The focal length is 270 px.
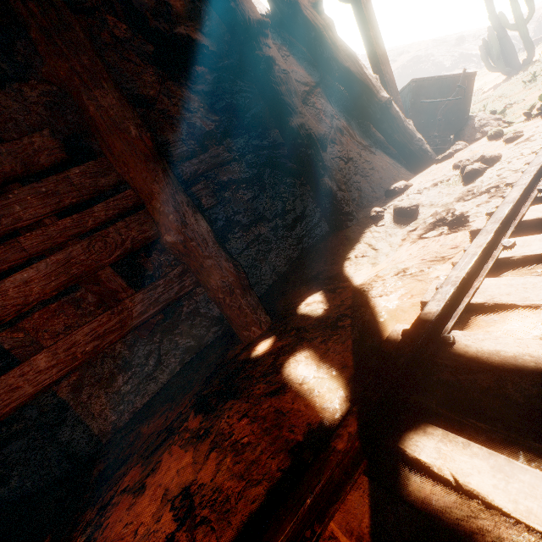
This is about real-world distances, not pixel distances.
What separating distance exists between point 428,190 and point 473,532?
129 inches

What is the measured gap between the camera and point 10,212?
1.86m

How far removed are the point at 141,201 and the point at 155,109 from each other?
1.17 m

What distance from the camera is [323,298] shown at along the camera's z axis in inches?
93.2

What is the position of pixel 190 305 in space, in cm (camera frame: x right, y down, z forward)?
(-91, 38, 304)

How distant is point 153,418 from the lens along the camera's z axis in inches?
95.9

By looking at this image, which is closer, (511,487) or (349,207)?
(511,487)

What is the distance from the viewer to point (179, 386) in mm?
2703

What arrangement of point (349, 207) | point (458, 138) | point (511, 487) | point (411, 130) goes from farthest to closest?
point (458, 138)
point (411, 130)
point (349, 207)
point (511, 487)

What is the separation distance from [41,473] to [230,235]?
9.22ft

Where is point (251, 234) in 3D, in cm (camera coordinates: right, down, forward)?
(-24, -45, 330)

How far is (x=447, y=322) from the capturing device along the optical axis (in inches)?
52.1

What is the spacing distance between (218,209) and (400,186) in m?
2.32

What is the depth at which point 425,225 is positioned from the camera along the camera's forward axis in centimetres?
261

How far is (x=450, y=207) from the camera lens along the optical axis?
8.28 ft

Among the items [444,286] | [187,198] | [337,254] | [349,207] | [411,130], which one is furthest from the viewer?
[411,130]

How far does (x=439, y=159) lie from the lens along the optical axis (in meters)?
3.85

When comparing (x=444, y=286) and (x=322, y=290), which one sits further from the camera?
(x=322, y=290)

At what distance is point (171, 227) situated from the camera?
6.84 feet

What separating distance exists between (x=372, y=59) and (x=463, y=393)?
5407 mm

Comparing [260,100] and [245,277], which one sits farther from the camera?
[260,100]

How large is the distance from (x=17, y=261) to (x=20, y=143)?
2.70 ft

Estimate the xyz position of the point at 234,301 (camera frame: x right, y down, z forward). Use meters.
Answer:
(-0.31, 0.26, 2.29)
